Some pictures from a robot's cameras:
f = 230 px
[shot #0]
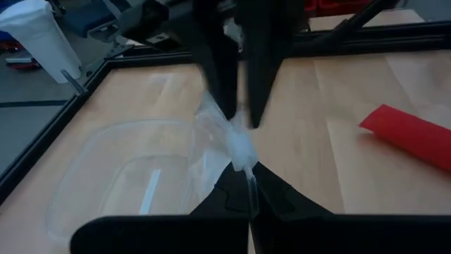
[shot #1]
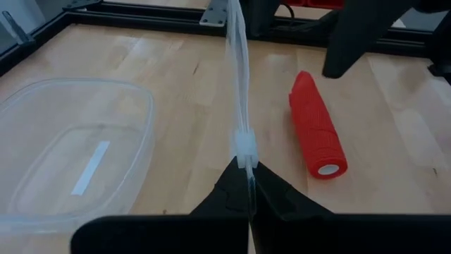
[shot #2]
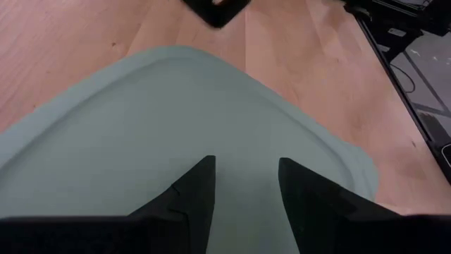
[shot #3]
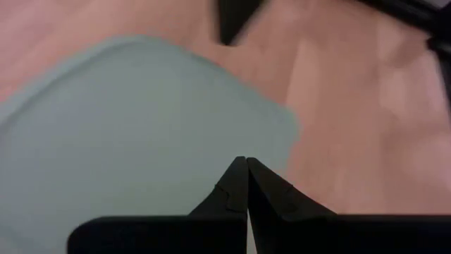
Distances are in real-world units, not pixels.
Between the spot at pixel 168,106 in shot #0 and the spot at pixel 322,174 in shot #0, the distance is two hundred eighty-seven millimetres.
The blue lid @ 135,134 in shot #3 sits two hundred twelve millimetres from the camera.
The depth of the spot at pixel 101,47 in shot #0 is two thousand four hundred thirty-four millimetres.
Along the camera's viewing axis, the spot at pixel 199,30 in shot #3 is three hundred millimetres out.
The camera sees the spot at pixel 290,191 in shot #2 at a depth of ninety millimetres.
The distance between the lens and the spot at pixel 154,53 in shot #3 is two hundred sixty-four millimetres.
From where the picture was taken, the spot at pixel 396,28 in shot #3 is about four hundred thirty-nine millimetres away.
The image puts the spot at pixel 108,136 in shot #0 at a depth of three hundred ninety-seven millimetres.
